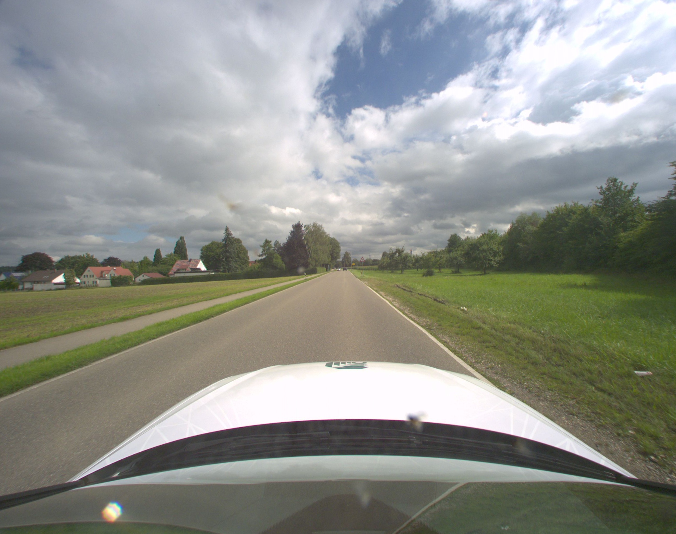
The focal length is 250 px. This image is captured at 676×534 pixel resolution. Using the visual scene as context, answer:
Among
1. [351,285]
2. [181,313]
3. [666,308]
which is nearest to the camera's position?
[666,308]

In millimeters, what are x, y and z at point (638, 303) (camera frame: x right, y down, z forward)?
(9172, 1153, 7852)

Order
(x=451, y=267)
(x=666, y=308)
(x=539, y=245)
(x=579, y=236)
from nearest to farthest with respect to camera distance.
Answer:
1. (x=666, y=308)
2. (x=579, y=236)
3. (x=539, y=245)
4. (x=451, y=267)

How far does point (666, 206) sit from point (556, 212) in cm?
2881

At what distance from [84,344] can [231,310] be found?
4204 millimetres

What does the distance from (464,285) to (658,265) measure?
1488cm

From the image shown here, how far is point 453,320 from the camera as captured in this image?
22.9 feet

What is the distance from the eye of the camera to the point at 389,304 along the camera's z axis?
10264 millimetres

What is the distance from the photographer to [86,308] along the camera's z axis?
921 inches

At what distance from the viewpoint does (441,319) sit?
23.9ft

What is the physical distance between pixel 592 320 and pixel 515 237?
57.1 meters

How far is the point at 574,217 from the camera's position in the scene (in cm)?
3761

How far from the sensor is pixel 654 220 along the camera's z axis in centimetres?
1767

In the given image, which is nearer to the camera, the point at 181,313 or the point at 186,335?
the point at 186,335

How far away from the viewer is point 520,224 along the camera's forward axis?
51.6m

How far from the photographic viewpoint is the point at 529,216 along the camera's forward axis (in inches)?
1998

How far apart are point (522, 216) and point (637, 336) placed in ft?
189

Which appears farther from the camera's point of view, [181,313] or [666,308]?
[181,313]

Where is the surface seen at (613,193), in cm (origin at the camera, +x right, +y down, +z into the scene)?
(3376, -893, 3160)

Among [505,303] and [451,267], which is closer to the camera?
[505,303]

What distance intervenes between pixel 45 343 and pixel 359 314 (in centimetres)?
1003

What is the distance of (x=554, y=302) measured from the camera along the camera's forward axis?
819cm

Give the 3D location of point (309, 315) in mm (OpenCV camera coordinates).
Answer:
(-1044, 1571, 8027)
